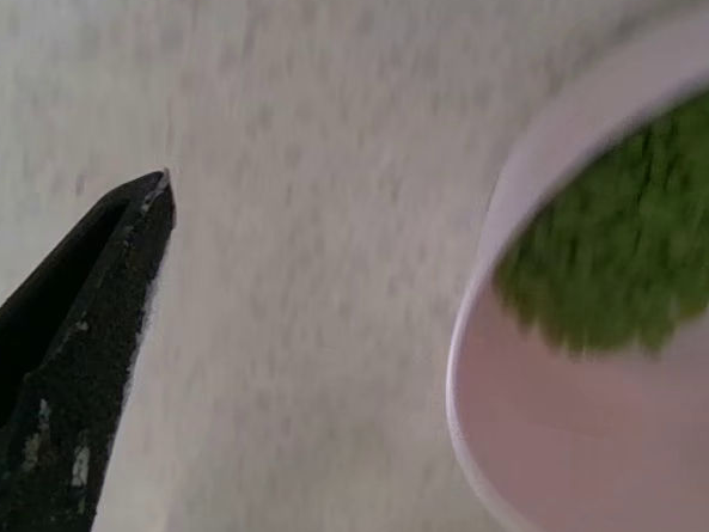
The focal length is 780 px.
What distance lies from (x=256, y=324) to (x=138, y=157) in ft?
0.146

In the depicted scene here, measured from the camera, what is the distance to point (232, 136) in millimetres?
144

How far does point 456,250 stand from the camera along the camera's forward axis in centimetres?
15.9

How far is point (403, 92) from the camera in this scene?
0.140 m

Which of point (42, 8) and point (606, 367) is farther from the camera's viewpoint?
point (606, 367)

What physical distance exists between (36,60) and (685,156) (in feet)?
0.395

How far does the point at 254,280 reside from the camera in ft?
0.531

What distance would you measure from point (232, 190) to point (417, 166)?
1.41 inches

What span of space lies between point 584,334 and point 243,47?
96mm

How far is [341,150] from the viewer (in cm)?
14.6

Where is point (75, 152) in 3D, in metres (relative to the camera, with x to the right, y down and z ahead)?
(-0.051, -0.021, 0.145)

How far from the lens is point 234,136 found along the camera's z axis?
14.4 centimetres

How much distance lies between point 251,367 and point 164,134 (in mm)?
58

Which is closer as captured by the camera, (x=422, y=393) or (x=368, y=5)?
(x=368, y=5)

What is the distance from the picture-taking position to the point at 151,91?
139 mm

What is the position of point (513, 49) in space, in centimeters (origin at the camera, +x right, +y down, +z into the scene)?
(2.8, -3.8, 13.6)

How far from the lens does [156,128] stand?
0.467ft

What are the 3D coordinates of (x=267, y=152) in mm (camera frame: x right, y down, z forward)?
(-16, -21, 146)

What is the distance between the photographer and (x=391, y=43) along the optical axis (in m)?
0.135
